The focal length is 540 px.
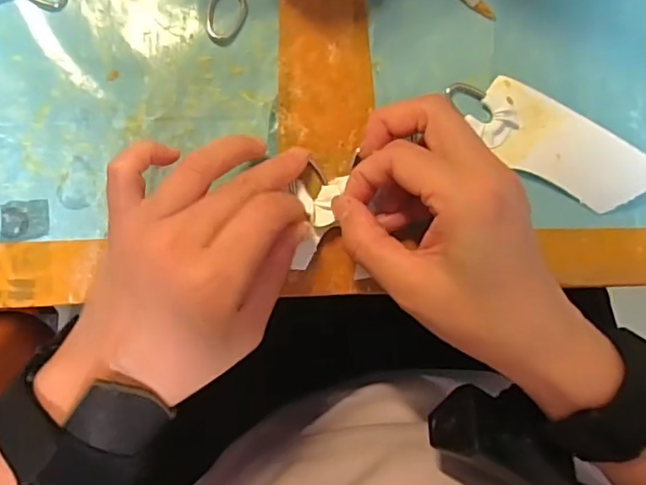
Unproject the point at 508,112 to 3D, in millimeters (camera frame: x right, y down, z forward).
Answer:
(97, -70, 293)

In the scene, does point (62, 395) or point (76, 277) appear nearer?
point (62, 395)

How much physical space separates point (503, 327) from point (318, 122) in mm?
131

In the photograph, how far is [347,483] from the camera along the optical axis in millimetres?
296

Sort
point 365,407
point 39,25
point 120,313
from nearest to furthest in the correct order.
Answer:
1. point 120,313
2. point 39,25
3. point 365,407

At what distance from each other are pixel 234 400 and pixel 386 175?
0.884 ft

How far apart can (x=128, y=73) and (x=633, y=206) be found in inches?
11.09

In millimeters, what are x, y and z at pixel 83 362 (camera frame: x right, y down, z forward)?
(-106, 52, 238)

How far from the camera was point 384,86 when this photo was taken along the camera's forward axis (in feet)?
0.942

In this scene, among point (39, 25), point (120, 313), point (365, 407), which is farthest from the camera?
point (365, 407)

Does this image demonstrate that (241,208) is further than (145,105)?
No

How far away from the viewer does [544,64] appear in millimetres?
302

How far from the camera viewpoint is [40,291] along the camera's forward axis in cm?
26.6

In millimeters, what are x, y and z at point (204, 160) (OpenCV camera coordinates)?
(-52, -37, 232)

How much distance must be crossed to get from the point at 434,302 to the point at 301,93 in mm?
124

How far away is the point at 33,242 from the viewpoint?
10.34 inches

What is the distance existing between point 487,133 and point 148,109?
0.178 metres

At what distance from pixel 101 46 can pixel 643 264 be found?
31.0cm

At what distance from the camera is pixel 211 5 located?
0.862ft

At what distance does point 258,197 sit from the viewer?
0.782 feet

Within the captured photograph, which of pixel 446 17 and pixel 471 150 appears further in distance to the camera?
pixel 446 17

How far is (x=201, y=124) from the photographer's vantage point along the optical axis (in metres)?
0.273

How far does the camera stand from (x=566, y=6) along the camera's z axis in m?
0.302
